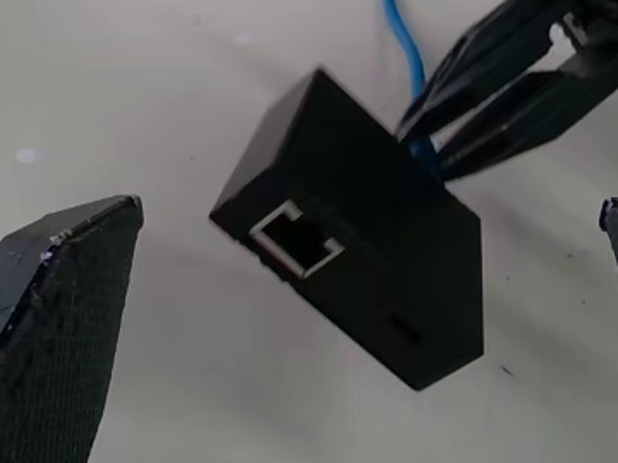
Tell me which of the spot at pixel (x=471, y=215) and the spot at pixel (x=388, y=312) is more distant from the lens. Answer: the spot at pixel (x=471, y=215)
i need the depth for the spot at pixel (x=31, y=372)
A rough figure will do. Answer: about 7 cm
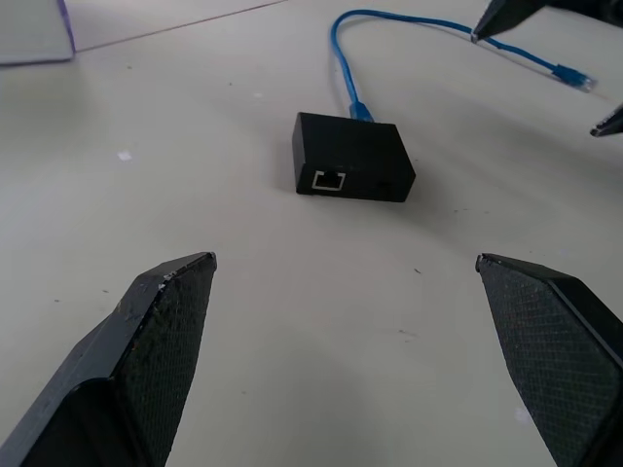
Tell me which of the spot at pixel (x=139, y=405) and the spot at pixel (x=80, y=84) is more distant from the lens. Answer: the spot at pixel (x=80, y=84)
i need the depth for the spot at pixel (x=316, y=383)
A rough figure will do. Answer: about 11 cm
